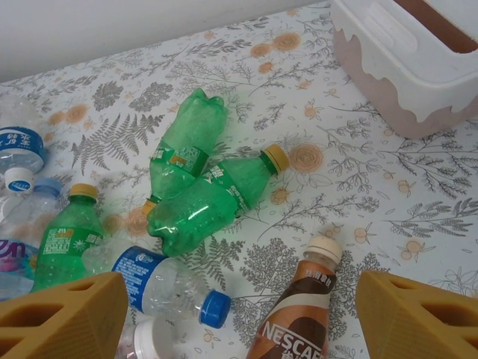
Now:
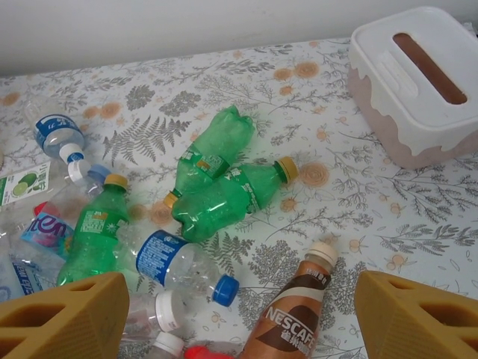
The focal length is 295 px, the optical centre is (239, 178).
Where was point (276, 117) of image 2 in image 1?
[258, 99]
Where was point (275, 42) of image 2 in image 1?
[249, 16]
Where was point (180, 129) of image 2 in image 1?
[153, 125]
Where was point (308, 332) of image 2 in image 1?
[314, 349]
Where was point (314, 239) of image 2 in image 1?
[312, 233]
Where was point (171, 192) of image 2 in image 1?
[148, 198]
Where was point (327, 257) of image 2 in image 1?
[329, 253]
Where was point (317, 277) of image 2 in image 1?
[320, 279]
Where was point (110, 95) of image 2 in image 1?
[76, 97]
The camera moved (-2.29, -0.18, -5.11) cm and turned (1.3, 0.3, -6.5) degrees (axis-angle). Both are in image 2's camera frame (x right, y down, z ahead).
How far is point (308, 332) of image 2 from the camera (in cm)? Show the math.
In image 1: (314, 349)
Lens distortion: small
With the camera's turn undone = (314, 349) rotated by (-1.3, -0.3, 6.5) degrees = (293, 365)
Shift in y = 365 - 332 = 33 px
Pixels from centre = 365 - 178 = 187 px
Depth = (focal length × move down - pixels from centre × move ahead) / shift = (295 × (-0.18) - 187 × (-5.11)) / 33 = (-53.1 - (-955.57)) / 33 = 902.47 / 33 = 27.3 cm
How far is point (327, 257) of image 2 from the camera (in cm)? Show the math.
In image 1: (329, 253)
Lens distortion: small
With the camera's turn undone = (329, 253) rotated by (-1.3, -0.3, 6.5) degrees = (318, 270)
Shift in y = 270 - 257 = 13 px
Pixels from centre = 270 - 178 = 92 px
Depth = (focal length × move down - pixels from centre × move ahead) / shift = (295 × (-0.18) - 92 × (-5.11)) / 13 = (-53.1 - (-470.12)) / 13 = 417.02 / 13 = 32.1 cm
